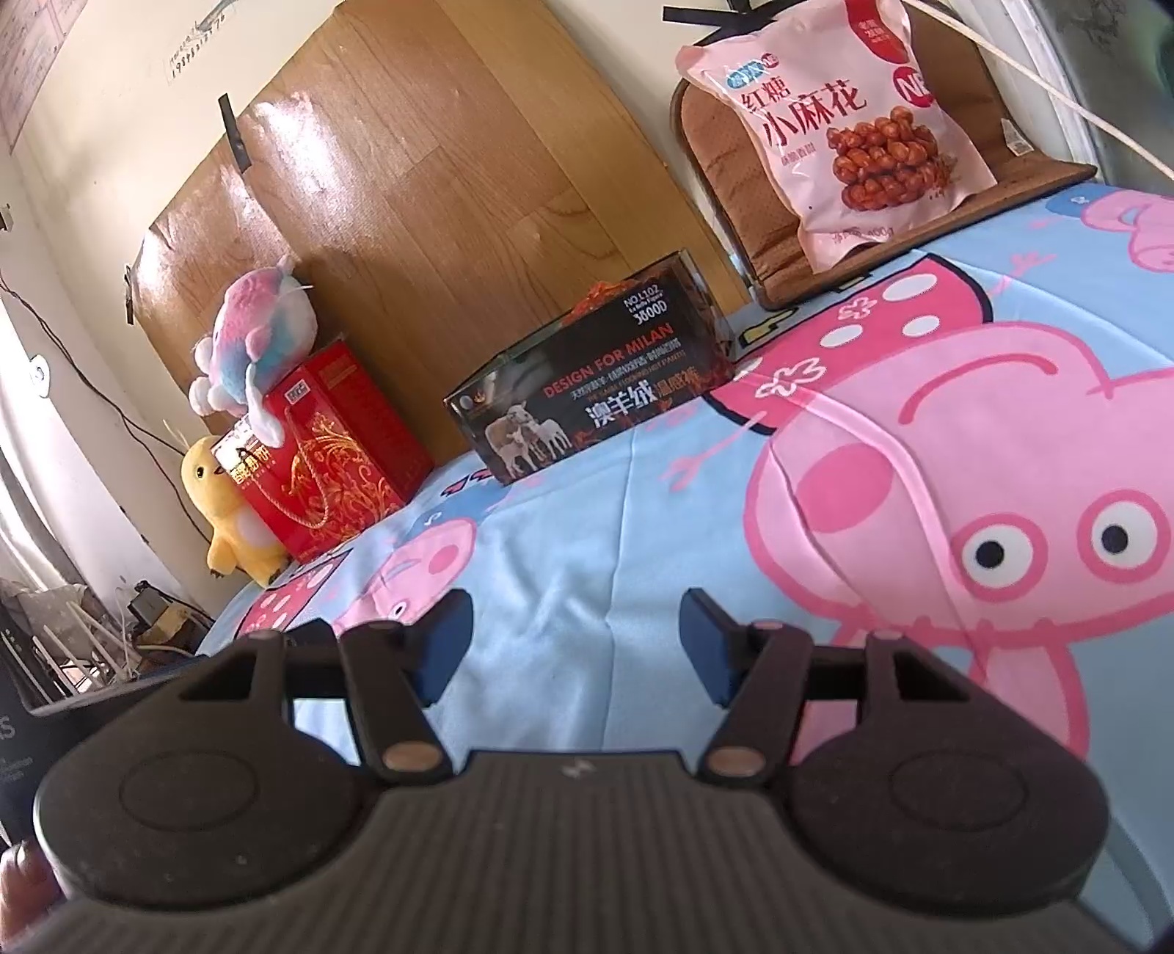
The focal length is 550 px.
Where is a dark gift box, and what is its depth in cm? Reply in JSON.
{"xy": [646, 343], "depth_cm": 33.7}
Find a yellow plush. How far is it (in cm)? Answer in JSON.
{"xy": [242, 541], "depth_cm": 62.7}
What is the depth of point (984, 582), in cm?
12.0
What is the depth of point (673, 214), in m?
0.49
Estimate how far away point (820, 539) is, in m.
0.18
